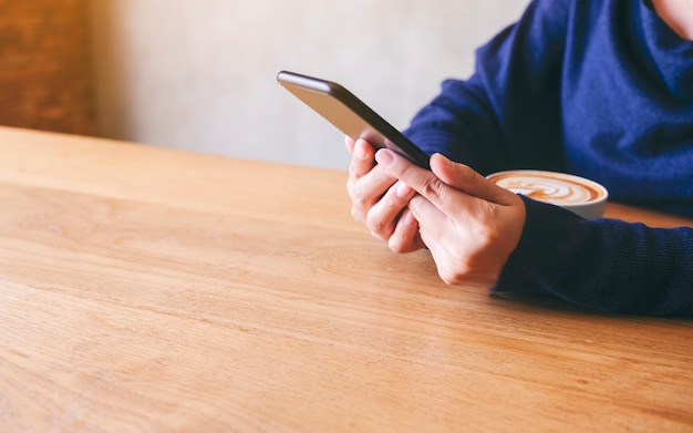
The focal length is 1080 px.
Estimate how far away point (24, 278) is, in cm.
80.2
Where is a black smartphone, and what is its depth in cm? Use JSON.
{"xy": [350, 114], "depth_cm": 71.7}
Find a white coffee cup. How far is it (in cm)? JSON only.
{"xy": [556, 189], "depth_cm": 88.1}
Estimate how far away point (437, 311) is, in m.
0.769
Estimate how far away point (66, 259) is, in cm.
83.7
